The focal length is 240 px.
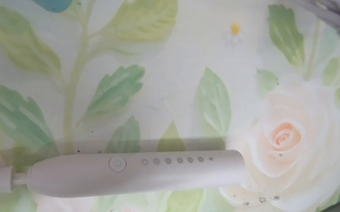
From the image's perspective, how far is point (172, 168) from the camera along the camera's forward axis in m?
0.147

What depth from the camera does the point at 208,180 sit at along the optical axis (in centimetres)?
15.7

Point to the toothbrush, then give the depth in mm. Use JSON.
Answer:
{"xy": [134, 172], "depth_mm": 139}

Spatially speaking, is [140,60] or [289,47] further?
[289,47]

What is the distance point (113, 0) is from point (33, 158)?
0.339 ft

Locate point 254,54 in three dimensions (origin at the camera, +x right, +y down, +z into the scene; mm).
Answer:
(64, -36, 190)

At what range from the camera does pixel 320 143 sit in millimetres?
222

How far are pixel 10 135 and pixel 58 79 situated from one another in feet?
0.138

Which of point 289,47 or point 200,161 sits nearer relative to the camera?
point 200,161

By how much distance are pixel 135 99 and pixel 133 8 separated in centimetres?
5.4

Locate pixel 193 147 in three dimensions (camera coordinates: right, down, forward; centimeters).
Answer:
(1.7, 3.0, 17.7)

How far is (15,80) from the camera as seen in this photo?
0.441 ft

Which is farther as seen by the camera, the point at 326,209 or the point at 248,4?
the point at 326,209

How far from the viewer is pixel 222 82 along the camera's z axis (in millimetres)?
182

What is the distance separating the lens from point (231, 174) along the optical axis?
162 millimetres

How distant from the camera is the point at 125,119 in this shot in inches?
6.23

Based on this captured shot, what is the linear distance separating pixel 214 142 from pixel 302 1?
0.406 ft

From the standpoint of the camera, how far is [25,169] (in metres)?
0.138
